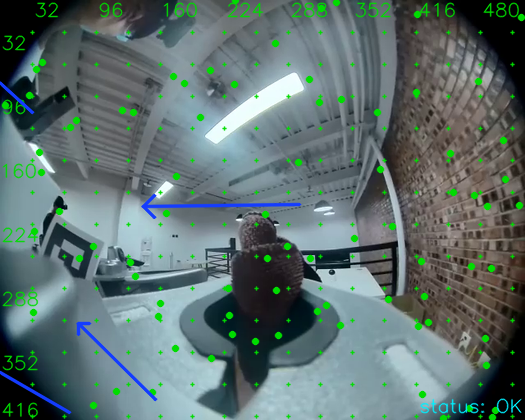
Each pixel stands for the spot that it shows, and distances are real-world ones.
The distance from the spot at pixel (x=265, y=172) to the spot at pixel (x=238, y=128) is 160 cm.
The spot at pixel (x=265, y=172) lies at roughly 279 cm from the camera.
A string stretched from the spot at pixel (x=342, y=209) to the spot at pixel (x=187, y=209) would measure 738 cm.
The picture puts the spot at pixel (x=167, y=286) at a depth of 10 cm.
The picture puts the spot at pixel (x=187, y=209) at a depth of 438 cm.
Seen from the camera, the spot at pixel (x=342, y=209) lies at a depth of 603 cm.
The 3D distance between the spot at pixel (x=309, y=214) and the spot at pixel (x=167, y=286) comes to 745 cm.
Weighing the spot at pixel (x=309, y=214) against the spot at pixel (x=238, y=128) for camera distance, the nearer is the spot at pixel (x=238, y=128).
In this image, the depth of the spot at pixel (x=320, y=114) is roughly 159 cm.
